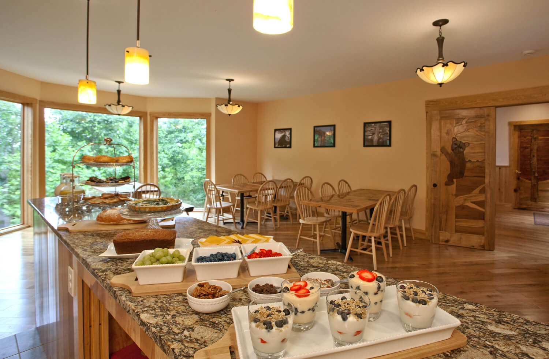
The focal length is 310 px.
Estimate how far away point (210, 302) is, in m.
0.918
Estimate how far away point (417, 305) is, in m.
0.777
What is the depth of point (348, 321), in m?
0.717
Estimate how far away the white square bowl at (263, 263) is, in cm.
114.0
